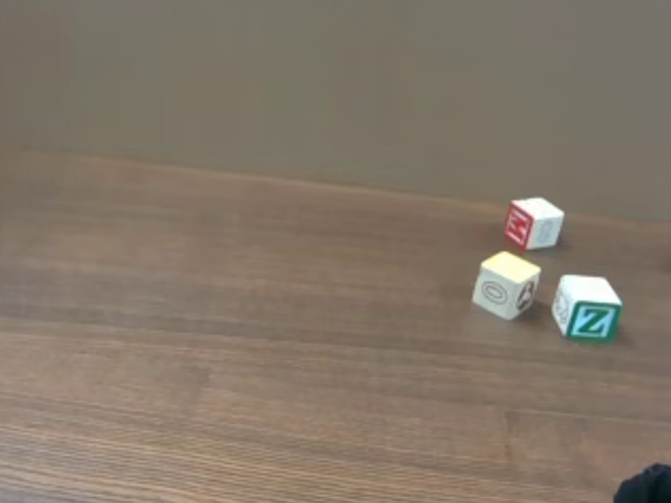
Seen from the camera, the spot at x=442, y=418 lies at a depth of 372 mm.
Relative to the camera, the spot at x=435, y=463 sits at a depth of 343 mm.
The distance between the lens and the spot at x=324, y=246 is 529 mm.
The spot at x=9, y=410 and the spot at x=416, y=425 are 209 mm apart.
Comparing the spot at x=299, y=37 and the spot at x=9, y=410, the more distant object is the spot at x=299, y=37.
